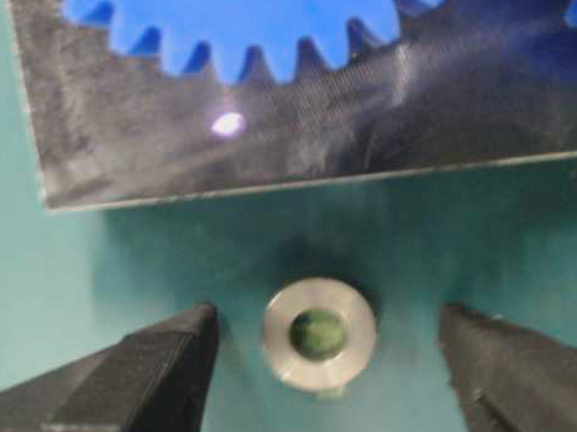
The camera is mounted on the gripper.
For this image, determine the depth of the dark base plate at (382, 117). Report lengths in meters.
0.138 meters
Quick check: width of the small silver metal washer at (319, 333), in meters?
0.024 meters
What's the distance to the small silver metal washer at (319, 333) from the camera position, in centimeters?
17.3 centimeters
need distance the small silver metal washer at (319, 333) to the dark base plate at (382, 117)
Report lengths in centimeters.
5.3 centimeters
